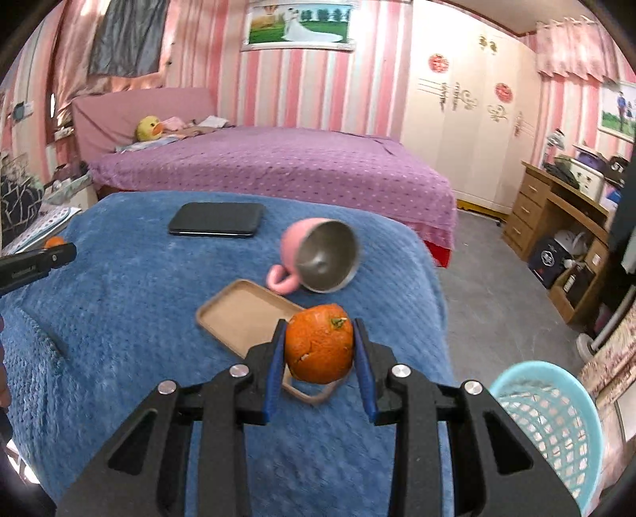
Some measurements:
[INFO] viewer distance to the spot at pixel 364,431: 144 millimeters
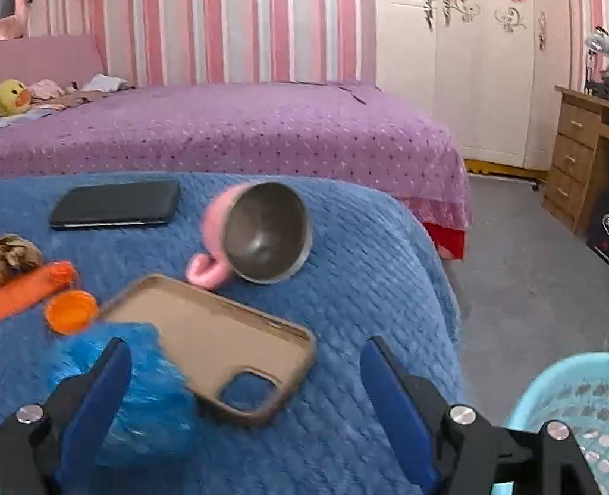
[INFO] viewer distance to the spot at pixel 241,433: 168 millimeters
